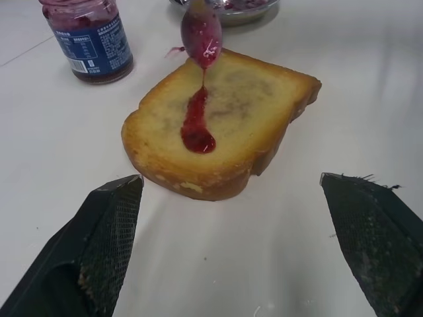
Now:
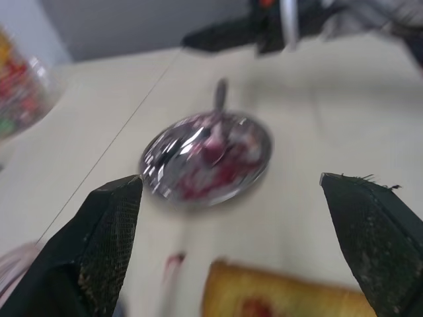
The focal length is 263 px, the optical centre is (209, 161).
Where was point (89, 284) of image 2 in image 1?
on the gripper
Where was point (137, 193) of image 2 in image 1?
on the gripper
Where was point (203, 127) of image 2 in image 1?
out of view
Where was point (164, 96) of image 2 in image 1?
out of view
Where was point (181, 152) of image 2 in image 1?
out of view
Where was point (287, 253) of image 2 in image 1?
[266, 57]
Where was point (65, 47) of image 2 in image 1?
out of view
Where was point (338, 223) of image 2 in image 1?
on the gripper
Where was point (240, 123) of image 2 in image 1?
out of view
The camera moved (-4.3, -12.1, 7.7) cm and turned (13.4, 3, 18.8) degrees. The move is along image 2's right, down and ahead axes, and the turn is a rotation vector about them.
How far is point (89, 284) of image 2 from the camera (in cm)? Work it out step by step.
Match in image 1: it moves with the camera, so can't triangulate
Depth ~ 6.0 cm
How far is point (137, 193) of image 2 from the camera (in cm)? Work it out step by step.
Match in image 1: it moves with the camera, so can't triangulate
Depth ~ 9.3 cm
